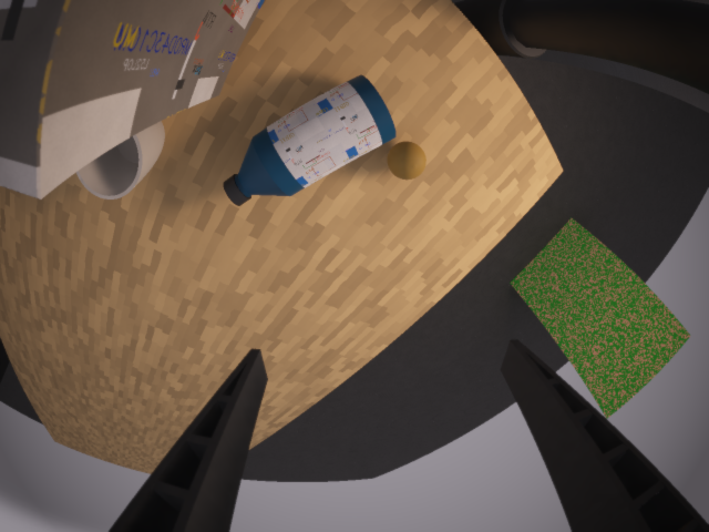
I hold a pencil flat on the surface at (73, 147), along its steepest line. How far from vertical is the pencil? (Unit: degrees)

0

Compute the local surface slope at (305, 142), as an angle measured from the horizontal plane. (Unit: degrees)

18

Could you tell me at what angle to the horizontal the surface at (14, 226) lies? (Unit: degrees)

0

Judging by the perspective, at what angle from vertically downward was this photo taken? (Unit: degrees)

40

